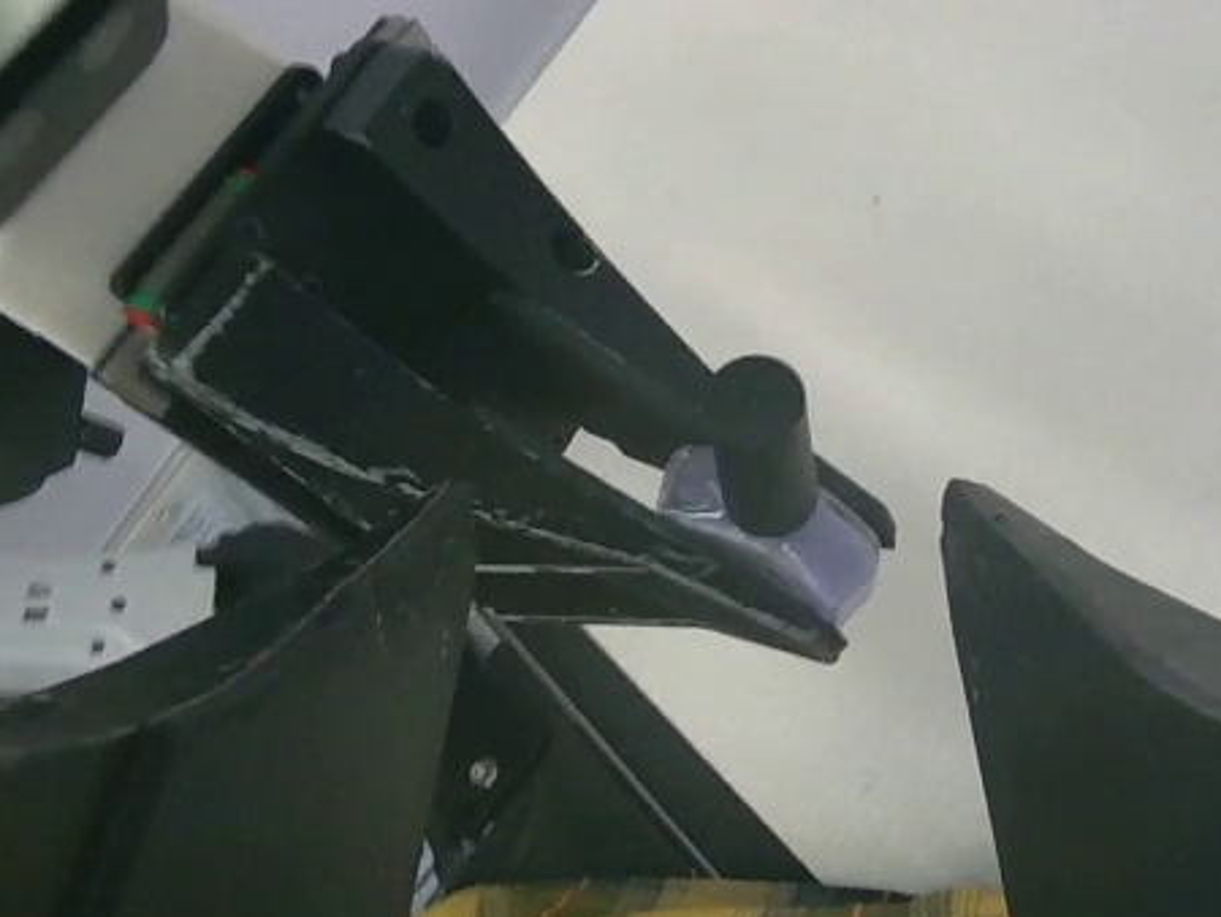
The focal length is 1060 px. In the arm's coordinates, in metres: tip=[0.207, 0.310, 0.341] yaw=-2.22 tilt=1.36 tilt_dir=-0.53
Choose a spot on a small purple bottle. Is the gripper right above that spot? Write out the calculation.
Small purple bottle: at (747, 489)
Spot straight below the gripper: (827, 579)
Gap right in the picture ≈ -0.007 m
Gap up in the picture ≈ 0.012 m
Picture right, in the arm's axes = (cos(yaw), sin(yaw)) = (cos(-2.22), sin(-2.22)) = (-0.605, -0.797)
Picture up, in the arm's axes = (-sin(yaw), cos(yaw)) = (0.797, -0.605)
Move = gap right · picture right + gap up · picture up = -0.007 · (-0.605, -0.797) + 0.012 · (0.797, -0.605) = (0.014, -0.002) m
Target = tip + move = (0.207, 0.310) + (0.014, -0.002) = (0.221, 0.308) m
Length of the move = √(0.014² + (-0.002)²) = 0.014 m
Lined up (within 0.02 m)? 0.014 < 0.02, so yes
